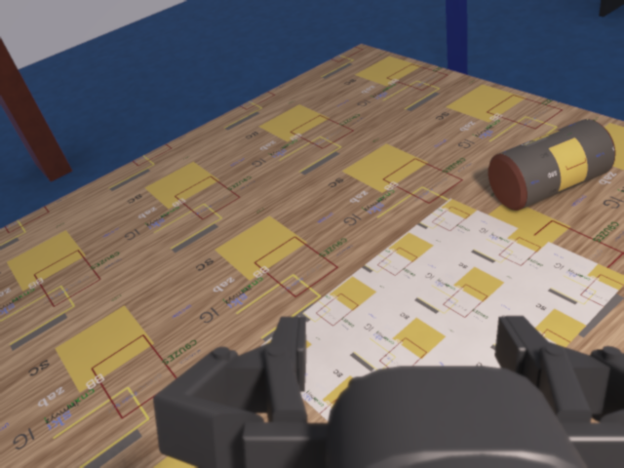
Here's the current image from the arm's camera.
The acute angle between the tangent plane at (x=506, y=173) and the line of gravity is 0 deg.
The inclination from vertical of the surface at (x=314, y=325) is 90 deg.
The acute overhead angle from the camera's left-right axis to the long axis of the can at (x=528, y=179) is 22 deg.
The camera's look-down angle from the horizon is 39 deg.
